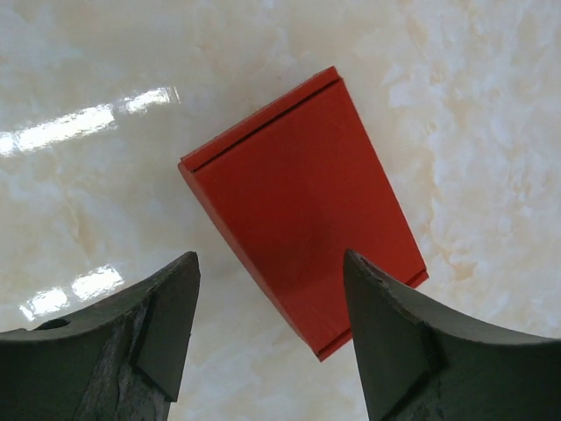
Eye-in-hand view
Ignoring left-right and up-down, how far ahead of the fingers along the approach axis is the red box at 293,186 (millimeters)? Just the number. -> 29
